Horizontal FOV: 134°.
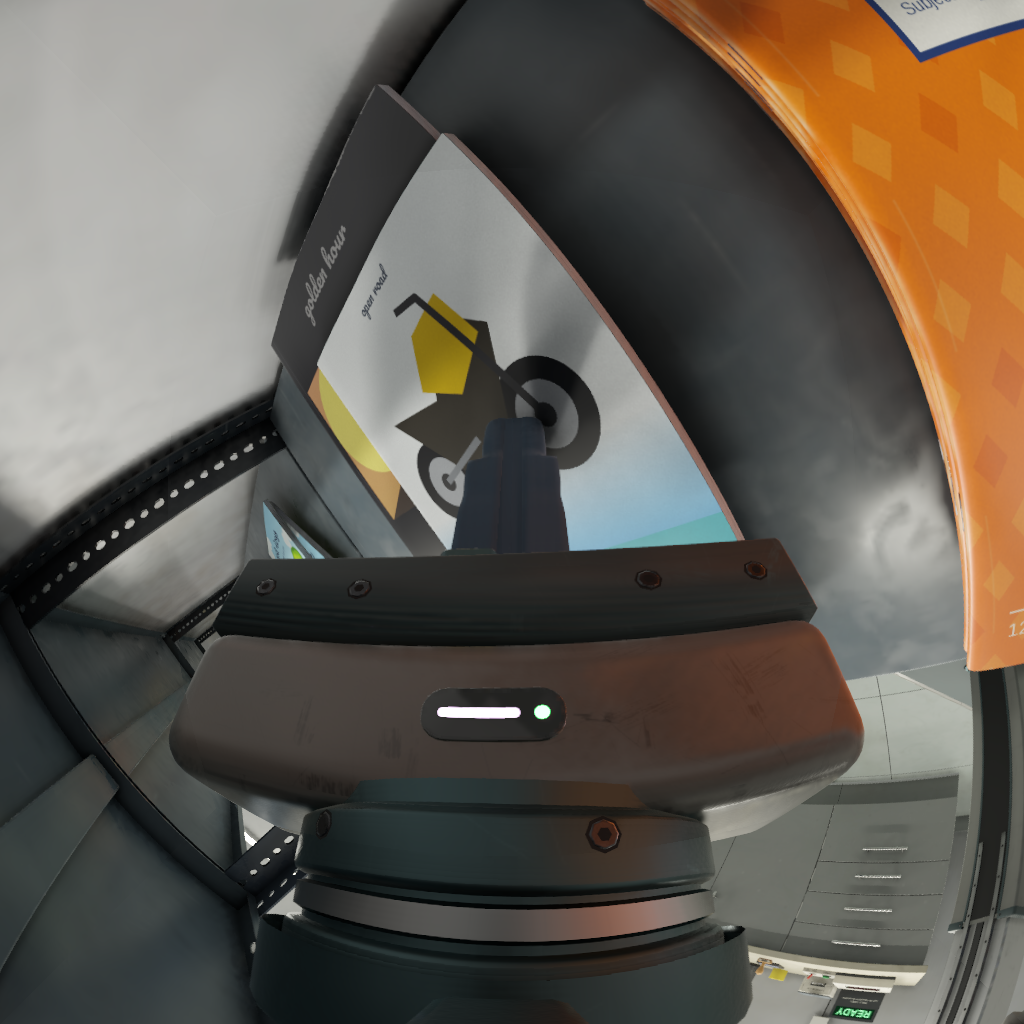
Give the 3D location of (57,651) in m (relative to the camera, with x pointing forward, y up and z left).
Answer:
(0.296, -0.164, 0.536)

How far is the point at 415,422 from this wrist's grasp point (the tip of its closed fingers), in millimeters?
62

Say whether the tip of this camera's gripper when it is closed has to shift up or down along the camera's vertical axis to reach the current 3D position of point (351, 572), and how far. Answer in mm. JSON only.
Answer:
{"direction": "down", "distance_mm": 38}

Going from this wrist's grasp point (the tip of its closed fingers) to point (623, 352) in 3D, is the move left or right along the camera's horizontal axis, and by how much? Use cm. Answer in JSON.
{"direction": "right", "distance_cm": 3.2}

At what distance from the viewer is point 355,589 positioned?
2.90 inches

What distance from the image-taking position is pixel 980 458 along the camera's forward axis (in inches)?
2.38

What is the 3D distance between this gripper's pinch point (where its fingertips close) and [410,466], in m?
0.080

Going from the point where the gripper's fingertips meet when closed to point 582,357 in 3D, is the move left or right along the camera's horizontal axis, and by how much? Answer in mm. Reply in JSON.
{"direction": "right", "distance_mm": 21}

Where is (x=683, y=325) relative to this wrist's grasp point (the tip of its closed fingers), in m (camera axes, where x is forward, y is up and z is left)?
(-0.016, 0.044, -0.063)

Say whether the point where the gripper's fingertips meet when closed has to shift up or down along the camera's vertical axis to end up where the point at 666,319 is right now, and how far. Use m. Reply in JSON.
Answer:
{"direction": "up", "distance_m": 0.047}

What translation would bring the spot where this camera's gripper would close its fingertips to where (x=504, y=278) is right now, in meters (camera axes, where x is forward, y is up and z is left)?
(-0.032, 0.050, 0.004)

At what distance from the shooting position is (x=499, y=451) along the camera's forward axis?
5.33 inches

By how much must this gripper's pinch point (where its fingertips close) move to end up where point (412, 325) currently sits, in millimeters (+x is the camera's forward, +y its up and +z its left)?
(4, 50, 42)

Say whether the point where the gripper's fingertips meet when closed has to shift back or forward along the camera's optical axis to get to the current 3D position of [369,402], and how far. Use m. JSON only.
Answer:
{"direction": "forward", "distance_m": 0.051}

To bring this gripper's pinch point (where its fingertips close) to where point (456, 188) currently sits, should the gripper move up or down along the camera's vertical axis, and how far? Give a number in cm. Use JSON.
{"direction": "up", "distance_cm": 8.2}

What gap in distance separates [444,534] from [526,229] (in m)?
0.161

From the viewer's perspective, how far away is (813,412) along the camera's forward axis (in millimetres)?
131

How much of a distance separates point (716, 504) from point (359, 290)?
172mm

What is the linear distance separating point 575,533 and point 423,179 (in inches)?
5.84

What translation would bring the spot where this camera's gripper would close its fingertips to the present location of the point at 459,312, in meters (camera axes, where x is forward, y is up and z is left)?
(-0.013, 0.047, 0.021)
